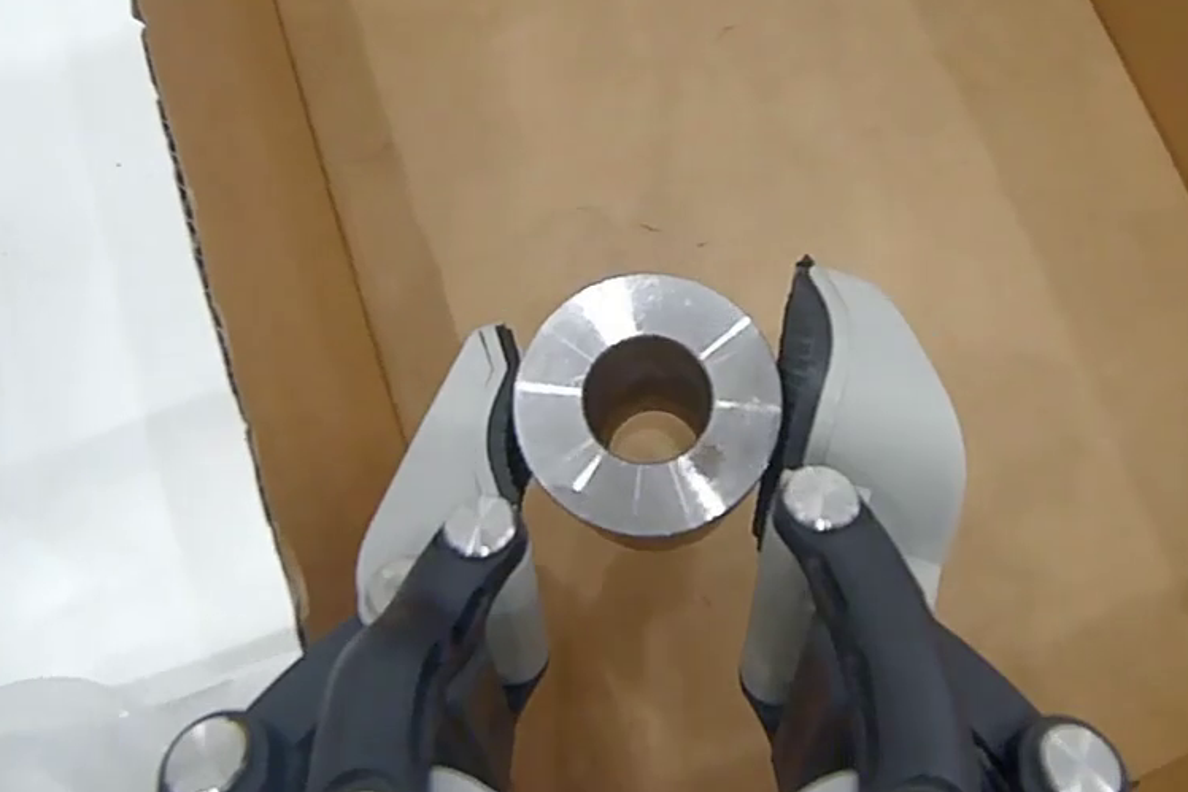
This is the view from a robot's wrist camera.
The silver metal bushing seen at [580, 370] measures 3.8 cm across.
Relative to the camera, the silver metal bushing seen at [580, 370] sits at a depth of 11.1 cm.
